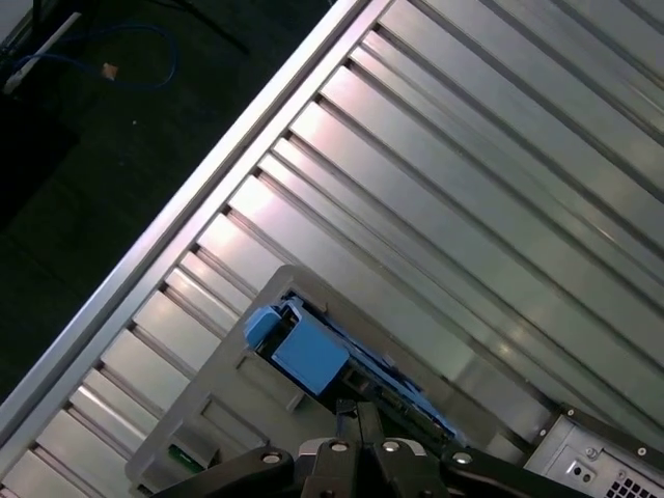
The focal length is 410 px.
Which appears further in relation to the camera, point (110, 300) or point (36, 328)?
point (36, 328)

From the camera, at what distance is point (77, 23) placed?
1176 millimetres

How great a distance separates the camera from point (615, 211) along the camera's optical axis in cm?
34.5

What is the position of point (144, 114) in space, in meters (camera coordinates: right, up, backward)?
(-0.544, 0.404, -1.180)

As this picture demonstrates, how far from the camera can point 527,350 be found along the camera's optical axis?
0.337m

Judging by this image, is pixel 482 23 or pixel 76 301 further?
pixel 76 301

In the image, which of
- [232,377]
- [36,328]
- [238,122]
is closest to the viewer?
[232,377]

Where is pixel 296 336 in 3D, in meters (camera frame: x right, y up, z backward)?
(-0.015, -0.034, -0.172)

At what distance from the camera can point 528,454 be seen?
33.0 centimetres

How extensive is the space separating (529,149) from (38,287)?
128.3cm

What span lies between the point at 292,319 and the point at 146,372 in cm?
20.0

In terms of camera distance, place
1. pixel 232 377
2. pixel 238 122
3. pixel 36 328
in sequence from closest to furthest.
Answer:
pixel 232 377 < pixel 238 122 < pixel 36 328

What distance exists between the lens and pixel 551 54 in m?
0.348

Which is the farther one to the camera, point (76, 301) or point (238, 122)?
point (76, 301)

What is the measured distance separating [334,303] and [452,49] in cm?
23.7

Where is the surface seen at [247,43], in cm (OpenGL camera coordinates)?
(-25.0, 62.1, -119.7)

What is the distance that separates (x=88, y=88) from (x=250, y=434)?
124.6cm

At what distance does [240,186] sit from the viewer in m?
0.335

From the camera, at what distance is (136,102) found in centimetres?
118.2

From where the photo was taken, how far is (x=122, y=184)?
3.811 feet

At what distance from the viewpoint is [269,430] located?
31.6 cm

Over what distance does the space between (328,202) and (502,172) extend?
0.489ft

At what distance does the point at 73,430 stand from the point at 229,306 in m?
0.155
